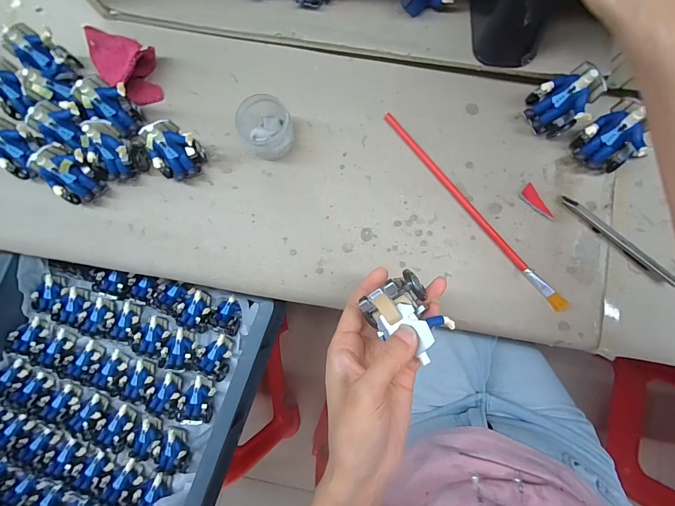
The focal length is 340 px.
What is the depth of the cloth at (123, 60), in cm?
37.9
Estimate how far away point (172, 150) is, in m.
0.331
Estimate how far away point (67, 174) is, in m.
0.336
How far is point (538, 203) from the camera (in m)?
0.335
